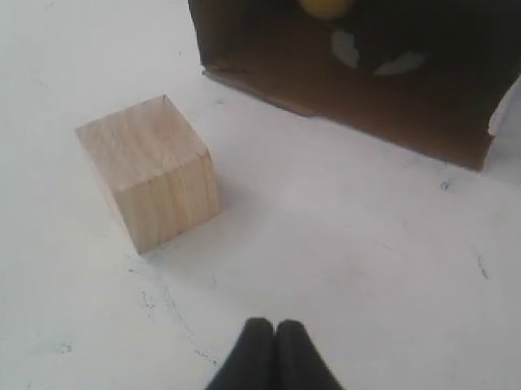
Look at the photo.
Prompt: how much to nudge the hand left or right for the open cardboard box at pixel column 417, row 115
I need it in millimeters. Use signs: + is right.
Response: 115

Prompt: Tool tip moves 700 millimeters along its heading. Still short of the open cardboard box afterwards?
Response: No.

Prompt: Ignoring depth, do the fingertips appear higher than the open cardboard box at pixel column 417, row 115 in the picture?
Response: No.

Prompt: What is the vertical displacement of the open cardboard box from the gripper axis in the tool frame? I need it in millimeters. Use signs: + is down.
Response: -10

